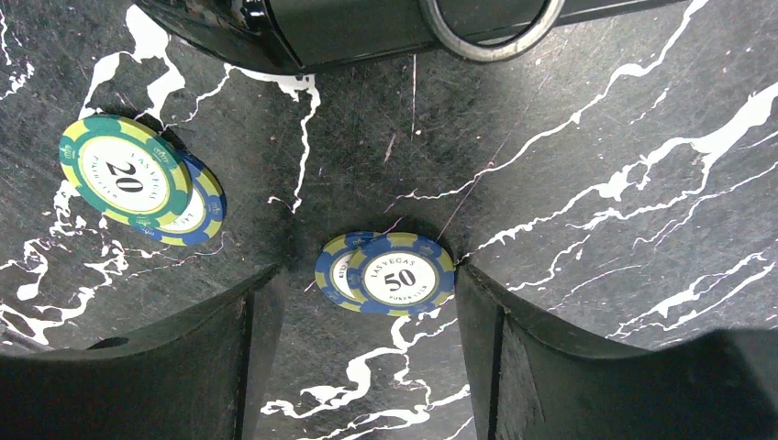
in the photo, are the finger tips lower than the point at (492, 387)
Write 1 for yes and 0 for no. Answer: 0
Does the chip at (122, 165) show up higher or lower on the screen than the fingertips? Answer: higher
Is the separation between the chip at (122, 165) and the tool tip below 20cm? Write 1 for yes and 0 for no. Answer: 1
